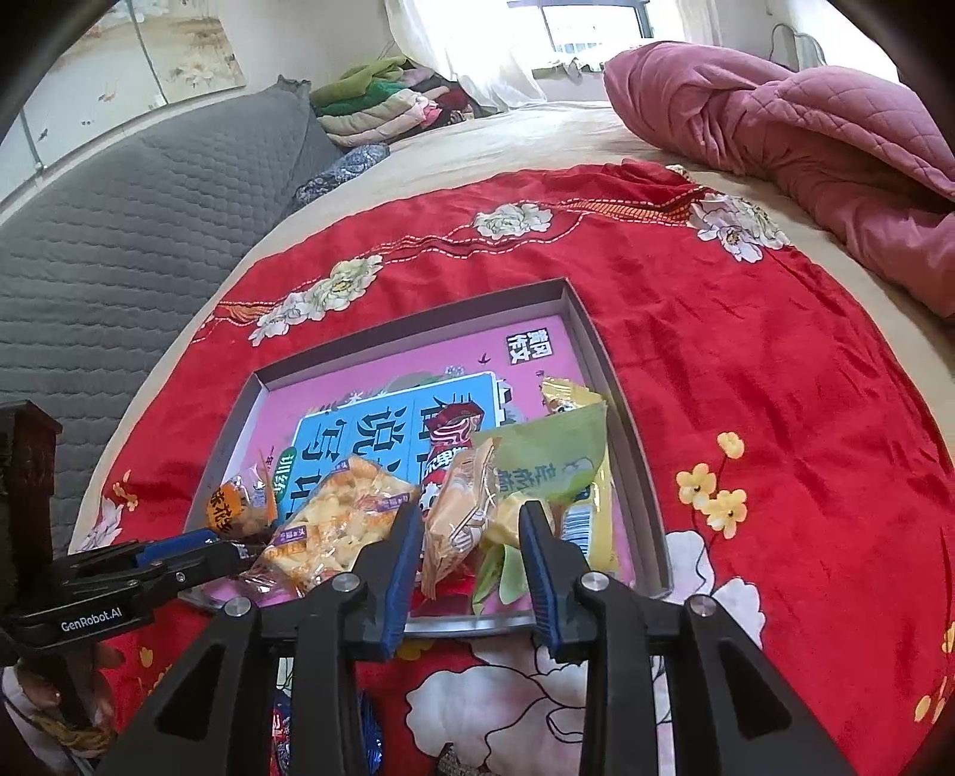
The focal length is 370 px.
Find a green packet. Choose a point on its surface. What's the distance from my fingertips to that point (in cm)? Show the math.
Where the fingertips would meet: at (476, 518), depth ~ 12.9 cm
Green packet: at (552, 456), depth ~ 16.4 cm
Forward = object depth - fingertip depth = 16.4 - 12.9 = 3.5 cm
Right of the fingertips ~ 3.5 cm
Down from the fingertips ~ -1.9 cm
Total distance = sqrt(forward**2 + right**2 + down**2) = sqrt(3.5**2 + 3.5**2 + (-1.9)**2) = 5.3 cm
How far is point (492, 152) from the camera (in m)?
0.695
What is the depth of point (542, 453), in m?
0.168
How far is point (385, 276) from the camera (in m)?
0.379
